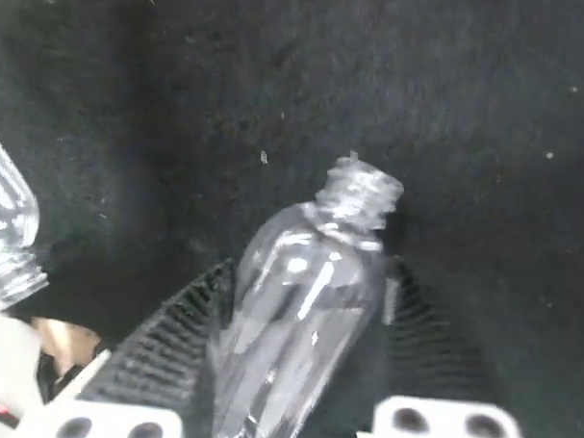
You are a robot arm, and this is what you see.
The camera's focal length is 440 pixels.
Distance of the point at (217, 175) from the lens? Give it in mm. 149 millimetres
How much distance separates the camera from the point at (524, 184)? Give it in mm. 129 millimetres
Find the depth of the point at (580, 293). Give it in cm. 13.4 centimetres
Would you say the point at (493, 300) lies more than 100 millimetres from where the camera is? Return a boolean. True
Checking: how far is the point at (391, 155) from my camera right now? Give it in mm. 134 millimetres
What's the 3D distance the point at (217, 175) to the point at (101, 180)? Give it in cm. 4.6 centimetres
